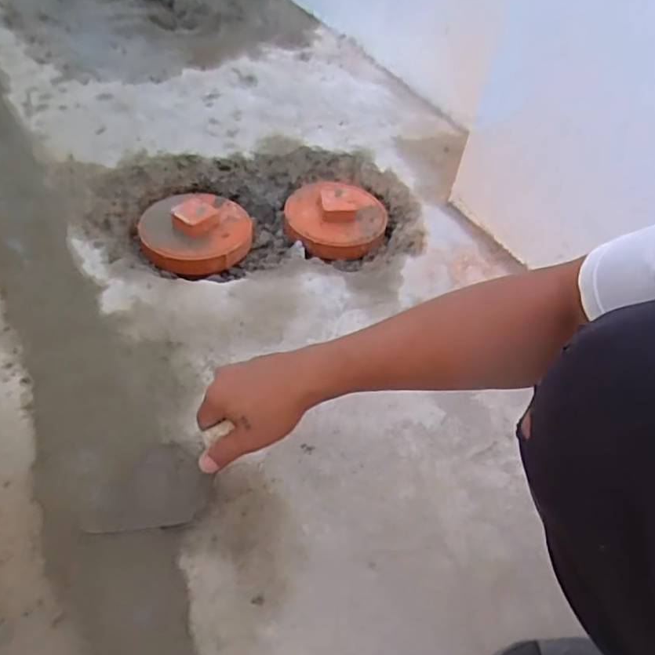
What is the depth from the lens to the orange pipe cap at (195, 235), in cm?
91.9
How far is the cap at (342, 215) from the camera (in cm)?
98.7
